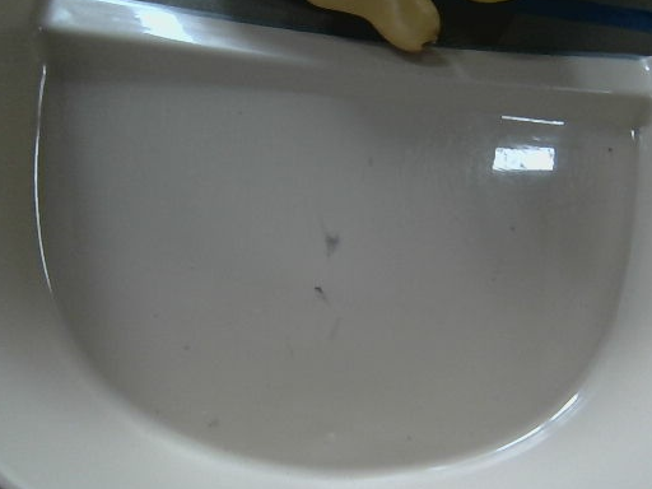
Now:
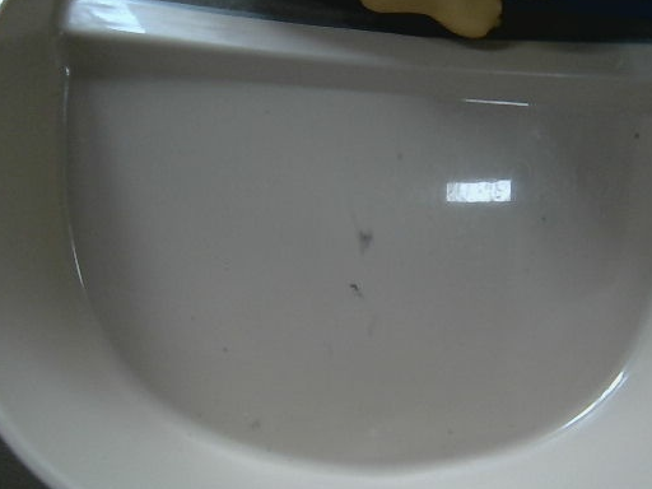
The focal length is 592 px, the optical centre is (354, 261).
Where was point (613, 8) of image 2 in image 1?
[570, 11]
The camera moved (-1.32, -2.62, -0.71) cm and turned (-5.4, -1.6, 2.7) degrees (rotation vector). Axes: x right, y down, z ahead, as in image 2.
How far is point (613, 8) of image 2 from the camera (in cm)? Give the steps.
Same point in image 1: (570, 11)
Lens distortion: small
With the camera's turn undone = (570, 11) rotated by (5.4, 1.6, -2.7) degrees = (586, -72)
Disparity in y = -72 - 8 = -80 px
Pixels from centre = -72 - 261 = -333 px
Depth = (focal length * move down - pixels from centre * move ahead) / disparity = (592 * (-2.62) - (-333) * (-0.71)) / (-80) = (-1551.04 - 236.43) / (-80) = -1787.47 / (-80) = 22.3 cm
